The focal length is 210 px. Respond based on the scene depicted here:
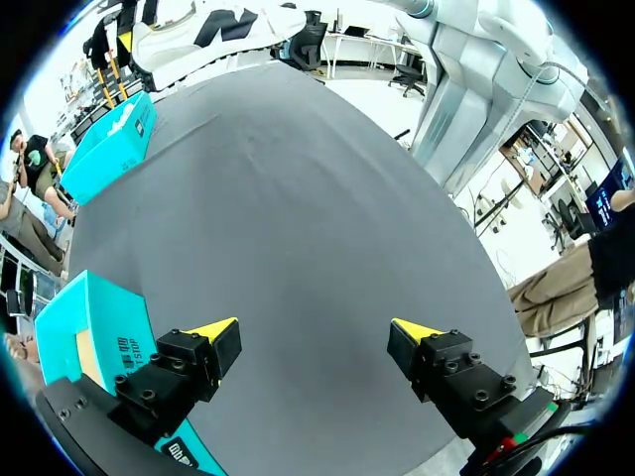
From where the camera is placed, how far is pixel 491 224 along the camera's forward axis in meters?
1.364

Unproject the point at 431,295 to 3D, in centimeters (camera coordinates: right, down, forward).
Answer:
(19.4, 8.7, 30.7)

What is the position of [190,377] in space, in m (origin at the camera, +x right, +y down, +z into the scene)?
(-0.042, 0.045, 0.050)

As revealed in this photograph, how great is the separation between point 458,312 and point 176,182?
626 mm

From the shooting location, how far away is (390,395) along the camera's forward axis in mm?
235

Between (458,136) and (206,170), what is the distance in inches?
30.84

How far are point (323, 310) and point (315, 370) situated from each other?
8.8 cm

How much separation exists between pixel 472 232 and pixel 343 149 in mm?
351

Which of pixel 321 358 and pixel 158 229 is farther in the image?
pixel 158 229

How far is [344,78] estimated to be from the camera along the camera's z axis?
240.5cm

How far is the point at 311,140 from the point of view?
1.483 ft

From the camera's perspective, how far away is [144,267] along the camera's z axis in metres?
0.289

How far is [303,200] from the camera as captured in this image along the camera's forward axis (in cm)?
37.1

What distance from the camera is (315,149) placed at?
1.437ft

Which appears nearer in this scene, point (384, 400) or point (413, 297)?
point (384, 400)

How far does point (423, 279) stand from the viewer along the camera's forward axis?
1.045ft

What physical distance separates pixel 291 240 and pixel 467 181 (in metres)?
0.797

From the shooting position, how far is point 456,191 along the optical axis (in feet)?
2.432

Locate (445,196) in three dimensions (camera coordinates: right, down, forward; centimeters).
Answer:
(30.0, -10.7, 40.8)

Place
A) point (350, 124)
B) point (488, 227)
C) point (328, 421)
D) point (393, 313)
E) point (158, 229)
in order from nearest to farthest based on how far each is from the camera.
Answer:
1. point (328, 421)
2. point (393, 313)
3. point (158, 229)
4. point (350, 124)
5. point (488, 227)

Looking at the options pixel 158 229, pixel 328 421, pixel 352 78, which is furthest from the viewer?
pixel 352 78

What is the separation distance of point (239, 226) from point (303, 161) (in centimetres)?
19.4
